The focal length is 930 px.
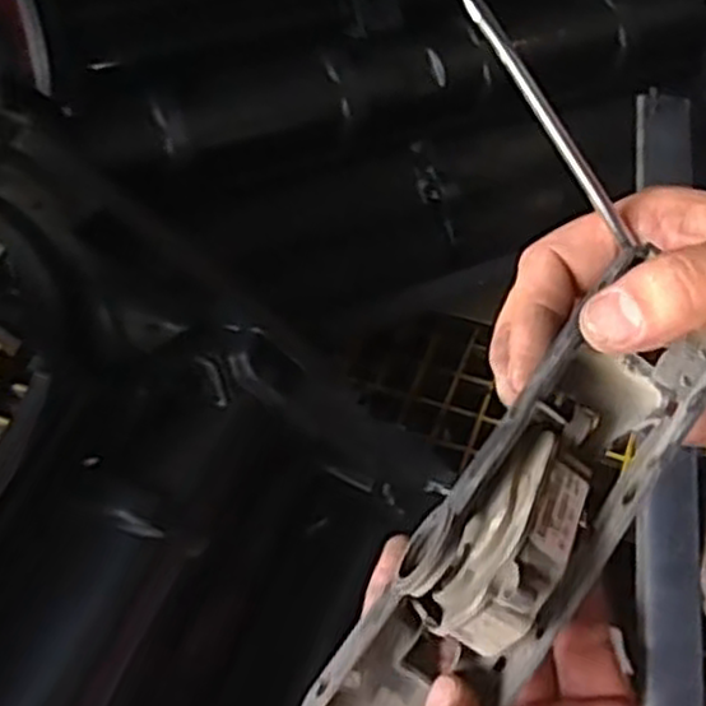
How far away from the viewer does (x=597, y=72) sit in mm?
999

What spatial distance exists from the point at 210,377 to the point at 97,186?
17.0 cm

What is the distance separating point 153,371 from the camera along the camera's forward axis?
2.536 ft

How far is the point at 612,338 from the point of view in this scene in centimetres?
26.7

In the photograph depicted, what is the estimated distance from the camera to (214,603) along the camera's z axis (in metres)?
0.858

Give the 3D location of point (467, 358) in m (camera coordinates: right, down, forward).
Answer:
(0.123, 0.005, 0.990)

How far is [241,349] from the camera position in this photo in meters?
0.732

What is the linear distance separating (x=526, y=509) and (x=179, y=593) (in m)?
0.622

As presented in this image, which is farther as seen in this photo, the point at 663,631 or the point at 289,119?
the point at 289,119

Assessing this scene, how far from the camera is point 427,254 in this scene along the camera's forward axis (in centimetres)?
102.7

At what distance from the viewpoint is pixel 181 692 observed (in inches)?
32.42

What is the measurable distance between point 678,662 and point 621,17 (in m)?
0.644

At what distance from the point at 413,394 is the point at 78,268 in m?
0.383

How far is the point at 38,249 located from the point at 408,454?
1.165 feet

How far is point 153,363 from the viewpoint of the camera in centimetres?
77.3

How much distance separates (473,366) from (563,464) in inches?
27.50

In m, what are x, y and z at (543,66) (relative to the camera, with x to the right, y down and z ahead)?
(0.211, -0.319, 0.986)

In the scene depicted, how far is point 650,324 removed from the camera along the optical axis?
0.263 meters

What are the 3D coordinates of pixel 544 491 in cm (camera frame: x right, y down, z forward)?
(5.9, 4.1, 28.3)
